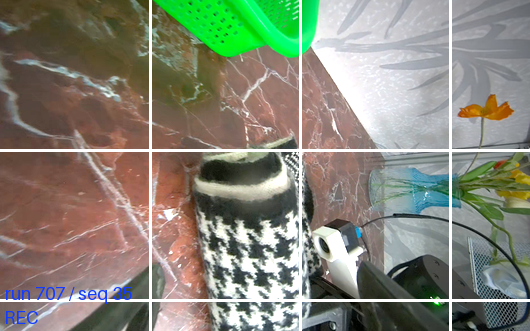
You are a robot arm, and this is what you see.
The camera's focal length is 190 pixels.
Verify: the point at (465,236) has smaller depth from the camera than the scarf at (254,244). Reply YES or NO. NO
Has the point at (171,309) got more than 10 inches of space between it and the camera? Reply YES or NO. NO
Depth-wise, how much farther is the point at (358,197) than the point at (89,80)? 16 inches
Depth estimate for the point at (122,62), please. 6 inches
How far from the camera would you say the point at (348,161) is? 20 inches
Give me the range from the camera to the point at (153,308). 3 inches
